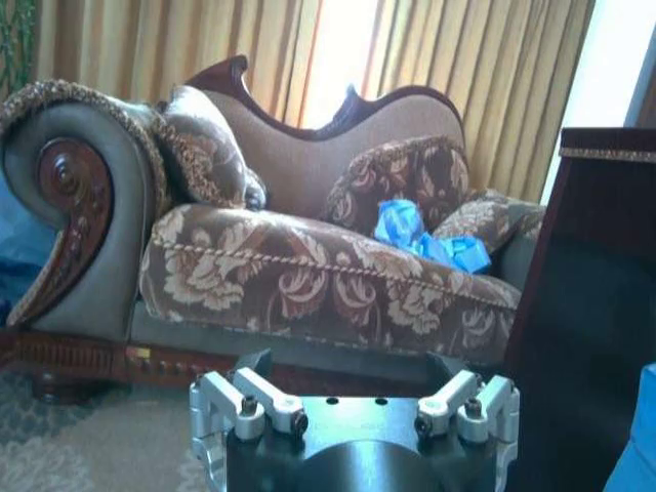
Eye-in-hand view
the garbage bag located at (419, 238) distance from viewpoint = 142.3 cm
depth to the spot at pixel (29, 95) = 69.1 cm
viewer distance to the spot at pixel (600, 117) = 225.7 cm
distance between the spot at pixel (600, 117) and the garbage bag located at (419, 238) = 179.2 cm
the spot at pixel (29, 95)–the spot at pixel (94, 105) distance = 11.1 cm
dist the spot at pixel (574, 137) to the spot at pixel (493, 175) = 237.7 cm
